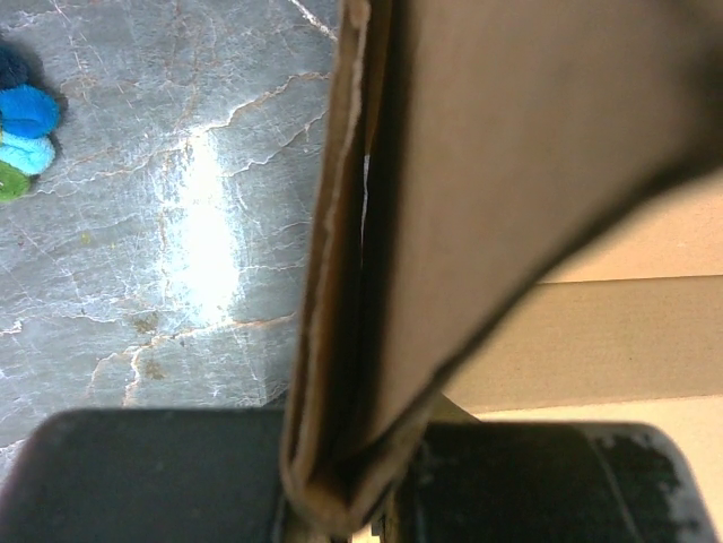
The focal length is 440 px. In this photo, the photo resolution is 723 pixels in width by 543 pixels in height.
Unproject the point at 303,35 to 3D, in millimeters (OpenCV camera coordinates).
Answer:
(-27, -99, 183)

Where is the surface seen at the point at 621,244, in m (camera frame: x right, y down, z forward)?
(0.124, -0.014, 0.215)

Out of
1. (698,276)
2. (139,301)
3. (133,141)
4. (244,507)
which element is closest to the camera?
(244,507)

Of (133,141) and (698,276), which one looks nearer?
(133,141)

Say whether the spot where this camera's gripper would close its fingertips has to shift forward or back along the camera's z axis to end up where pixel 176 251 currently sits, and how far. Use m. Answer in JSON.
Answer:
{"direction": "forward", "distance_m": 0.053}

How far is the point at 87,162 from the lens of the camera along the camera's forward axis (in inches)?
7.23

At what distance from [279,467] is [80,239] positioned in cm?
20.1

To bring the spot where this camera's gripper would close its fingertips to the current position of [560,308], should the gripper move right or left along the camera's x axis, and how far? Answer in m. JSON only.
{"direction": "right", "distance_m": 0.097}

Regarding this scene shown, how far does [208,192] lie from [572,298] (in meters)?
0.181

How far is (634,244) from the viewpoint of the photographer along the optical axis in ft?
0.706

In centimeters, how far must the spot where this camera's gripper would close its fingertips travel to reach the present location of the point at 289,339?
8.8

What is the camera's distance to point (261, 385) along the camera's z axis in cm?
23.3

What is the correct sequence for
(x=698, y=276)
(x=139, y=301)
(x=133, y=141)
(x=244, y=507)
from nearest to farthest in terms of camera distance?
1. (x=244, y=507)
2. (x=133, y=141)
3. (x=139, y=301)
4. (x=698, y=276)

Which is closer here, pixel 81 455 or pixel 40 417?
pixel 81 455

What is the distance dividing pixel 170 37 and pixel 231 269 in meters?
0.100

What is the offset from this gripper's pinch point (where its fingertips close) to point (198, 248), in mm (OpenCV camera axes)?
(-77, -30, 54)

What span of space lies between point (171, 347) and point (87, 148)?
0.097 m

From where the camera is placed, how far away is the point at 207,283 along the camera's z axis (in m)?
0.210

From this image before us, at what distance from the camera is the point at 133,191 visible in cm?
19.1

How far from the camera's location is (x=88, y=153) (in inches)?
7.19

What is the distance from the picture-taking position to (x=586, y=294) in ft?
0.723

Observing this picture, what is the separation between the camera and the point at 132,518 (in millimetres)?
29

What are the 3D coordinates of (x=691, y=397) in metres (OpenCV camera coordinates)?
(0.159, 0.061, 0.214)

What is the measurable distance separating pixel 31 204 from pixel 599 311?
26.4 cm

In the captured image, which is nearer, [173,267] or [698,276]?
[173,267]

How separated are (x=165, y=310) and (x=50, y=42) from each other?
0.384 ft

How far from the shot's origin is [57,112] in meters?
0.169
